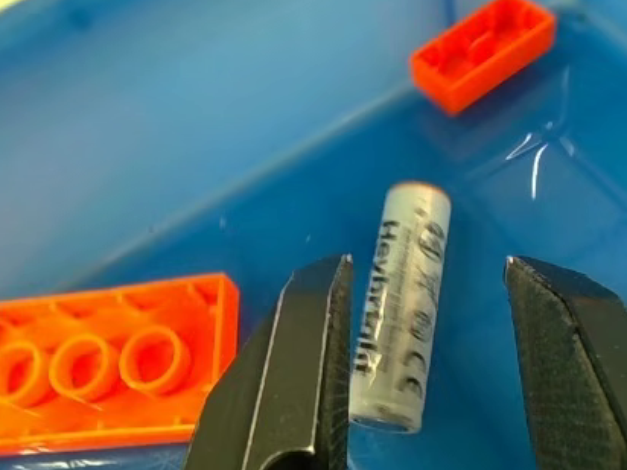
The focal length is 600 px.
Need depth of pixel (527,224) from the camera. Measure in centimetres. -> Roughly 13.9 cm.
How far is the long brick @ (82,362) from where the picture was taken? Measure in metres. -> Roughly 0.130 m from the viewpoint.
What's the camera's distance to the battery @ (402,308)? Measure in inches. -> I'd estimate 4.9 in.
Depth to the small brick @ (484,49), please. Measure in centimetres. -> Looks like 15.0 cm.
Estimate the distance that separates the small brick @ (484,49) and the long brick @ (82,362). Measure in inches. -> 4.8 in or so.
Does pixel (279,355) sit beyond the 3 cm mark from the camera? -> yes
